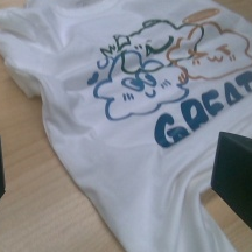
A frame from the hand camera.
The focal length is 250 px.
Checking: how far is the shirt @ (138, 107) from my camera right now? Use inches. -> around 10.0in
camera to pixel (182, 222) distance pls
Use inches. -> around 7.8in
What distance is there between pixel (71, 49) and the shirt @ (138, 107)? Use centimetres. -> around 10.5cm
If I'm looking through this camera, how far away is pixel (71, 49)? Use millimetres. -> around 284mm
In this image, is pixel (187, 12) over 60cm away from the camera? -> nope
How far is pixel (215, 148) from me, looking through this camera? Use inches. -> around 9.5in
